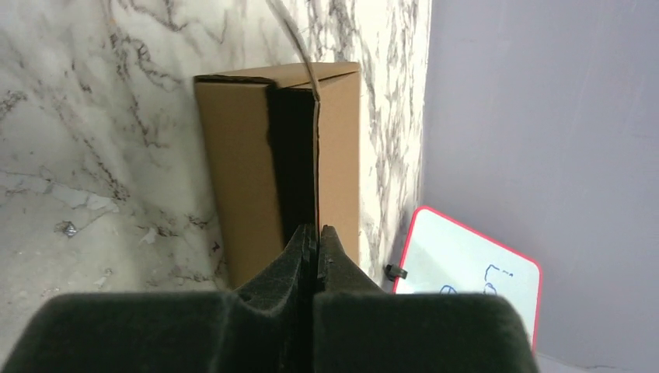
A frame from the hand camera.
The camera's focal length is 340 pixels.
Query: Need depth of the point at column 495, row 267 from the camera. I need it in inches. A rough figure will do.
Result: Roughly 24 in
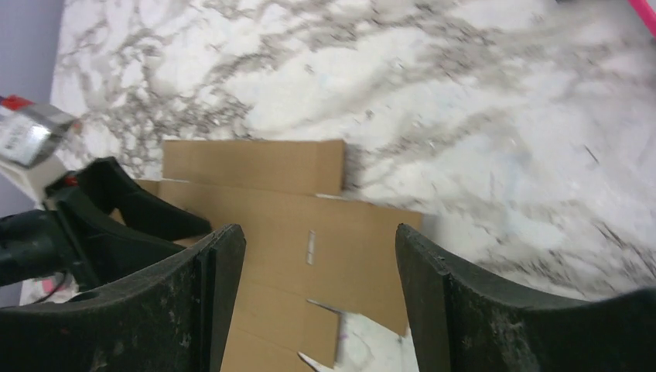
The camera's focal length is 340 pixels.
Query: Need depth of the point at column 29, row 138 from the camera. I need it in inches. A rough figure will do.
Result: Roughly 9 in
